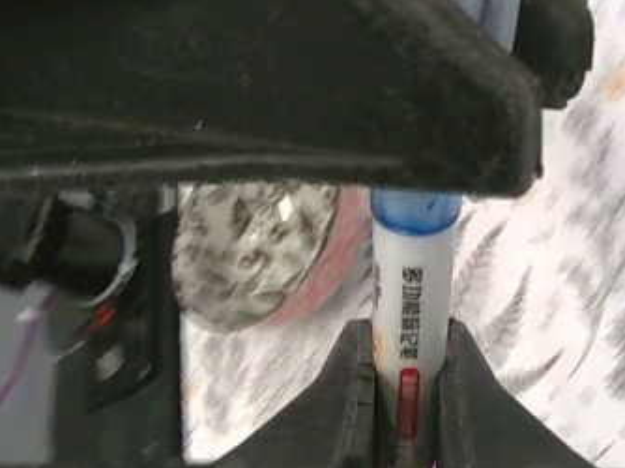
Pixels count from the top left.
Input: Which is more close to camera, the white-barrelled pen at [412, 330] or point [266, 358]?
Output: the white-barrelled pen at [412, 330]
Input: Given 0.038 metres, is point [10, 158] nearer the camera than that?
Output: nope
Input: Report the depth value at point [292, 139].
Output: 7.6 centimetres
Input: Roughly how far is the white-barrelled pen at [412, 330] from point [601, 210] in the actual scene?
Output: 22.9 centimetres
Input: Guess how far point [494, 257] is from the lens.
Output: 34.0 centimetres
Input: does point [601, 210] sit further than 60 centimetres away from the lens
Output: nope
